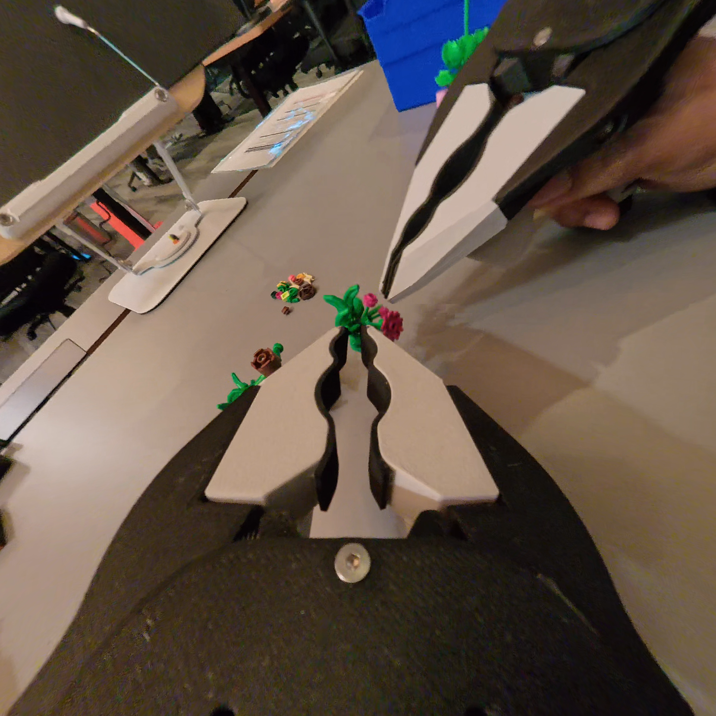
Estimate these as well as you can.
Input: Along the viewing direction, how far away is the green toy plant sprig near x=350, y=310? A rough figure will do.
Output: 15 cm
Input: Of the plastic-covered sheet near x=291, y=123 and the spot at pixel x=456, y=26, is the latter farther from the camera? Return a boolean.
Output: False
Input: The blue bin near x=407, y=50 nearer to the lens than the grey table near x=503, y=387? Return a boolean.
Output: False
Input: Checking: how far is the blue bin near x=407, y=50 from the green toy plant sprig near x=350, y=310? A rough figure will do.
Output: 38 cm
